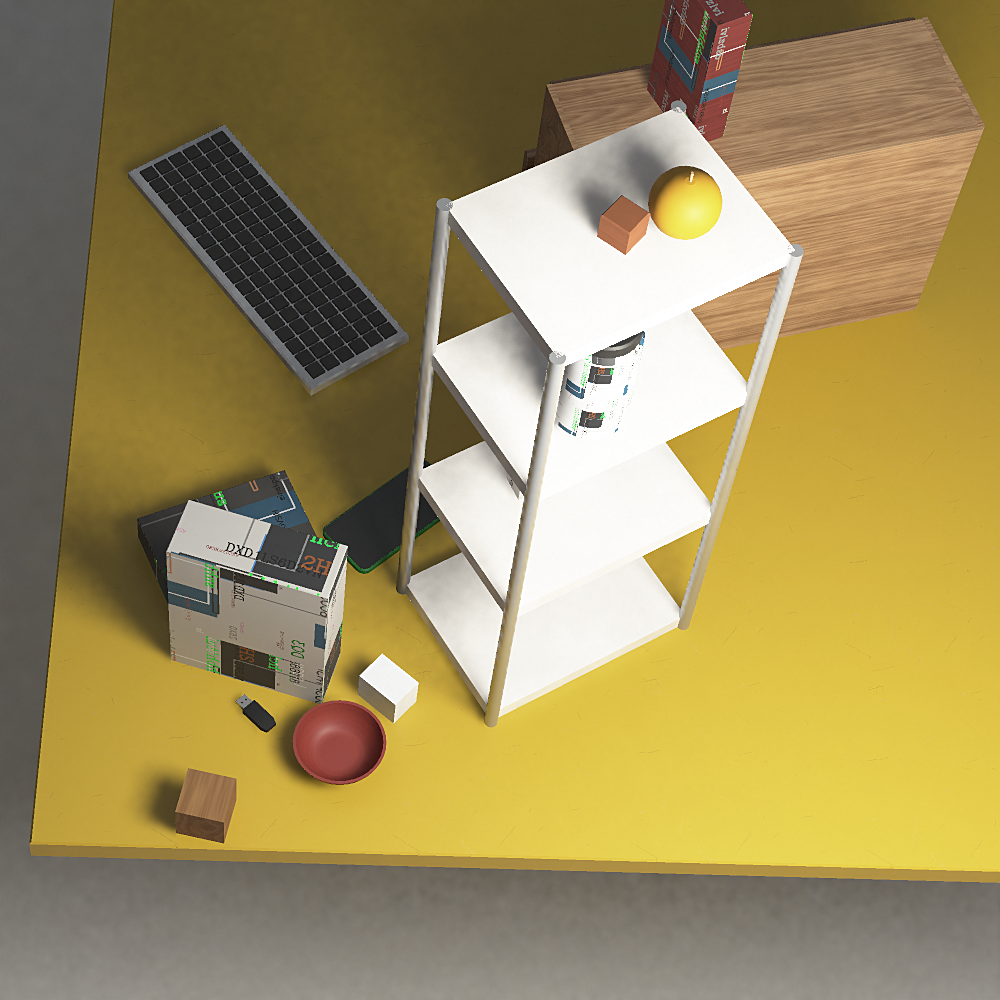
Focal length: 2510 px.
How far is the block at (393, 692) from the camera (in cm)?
251.0
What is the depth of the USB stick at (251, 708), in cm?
256.8
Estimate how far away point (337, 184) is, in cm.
284.9
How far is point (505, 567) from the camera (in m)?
2.340
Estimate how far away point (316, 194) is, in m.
2.838
